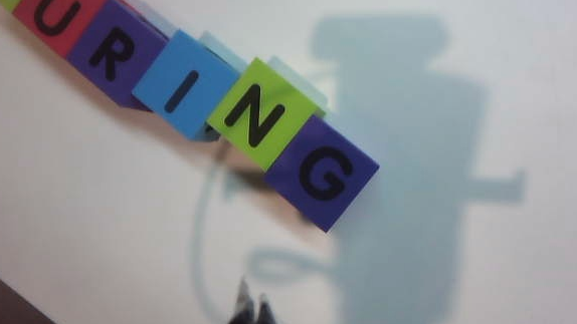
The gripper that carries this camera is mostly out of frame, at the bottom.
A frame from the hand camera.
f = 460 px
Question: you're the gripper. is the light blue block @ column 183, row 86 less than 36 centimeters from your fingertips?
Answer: yes

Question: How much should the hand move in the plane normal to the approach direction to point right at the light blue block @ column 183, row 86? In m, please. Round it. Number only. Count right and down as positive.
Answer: [-0.07, 0.04]

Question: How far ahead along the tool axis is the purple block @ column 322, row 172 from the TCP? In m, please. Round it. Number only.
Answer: 0.15

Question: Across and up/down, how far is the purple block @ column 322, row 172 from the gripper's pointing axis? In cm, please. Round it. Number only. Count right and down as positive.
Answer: [2, 8]

